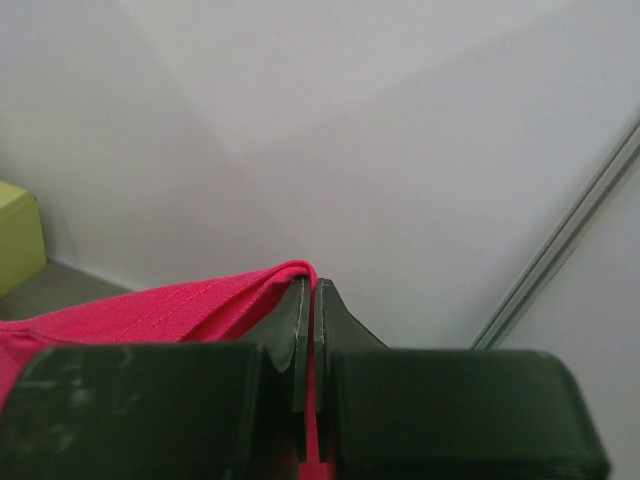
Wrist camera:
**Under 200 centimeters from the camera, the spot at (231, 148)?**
yes

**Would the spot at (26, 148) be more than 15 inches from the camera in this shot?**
yes

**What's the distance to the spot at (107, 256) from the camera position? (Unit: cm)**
87.3 centimeters

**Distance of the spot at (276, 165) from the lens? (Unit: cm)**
68.0 centimeters

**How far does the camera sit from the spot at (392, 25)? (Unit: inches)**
21.3 inches

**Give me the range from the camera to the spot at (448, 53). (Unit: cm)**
54.2 centimeters

